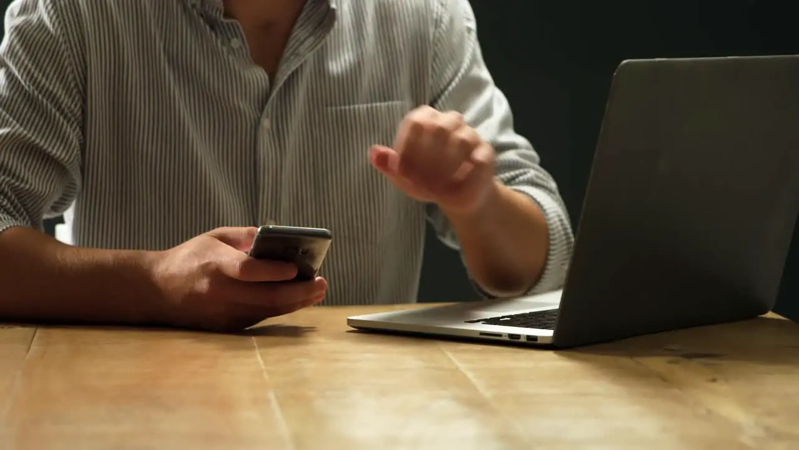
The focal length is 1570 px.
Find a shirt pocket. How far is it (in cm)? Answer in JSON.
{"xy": [358, 176], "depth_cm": 175.6}
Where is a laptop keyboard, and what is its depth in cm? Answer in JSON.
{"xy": [522, 319], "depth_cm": 133.9}
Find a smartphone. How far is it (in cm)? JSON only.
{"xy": [293, 247], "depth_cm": 129.8}
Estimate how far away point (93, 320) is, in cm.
138.0
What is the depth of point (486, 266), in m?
1.631
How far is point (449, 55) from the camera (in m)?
1.811
